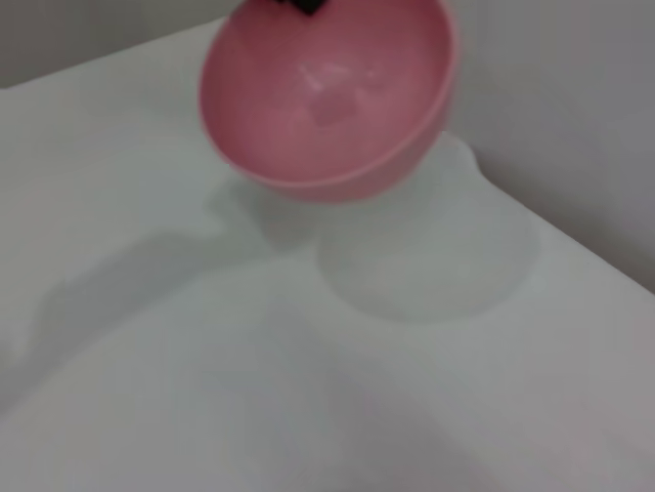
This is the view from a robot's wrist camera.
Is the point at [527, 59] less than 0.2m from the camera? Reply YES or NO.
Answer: NO
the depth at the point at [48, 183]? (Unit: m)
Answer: around 0.547m
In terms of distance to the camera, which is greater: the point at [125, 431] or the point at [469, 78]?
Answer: the point at [469, 78]
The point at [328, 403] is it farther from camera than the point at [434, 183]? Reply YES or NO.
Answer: NO
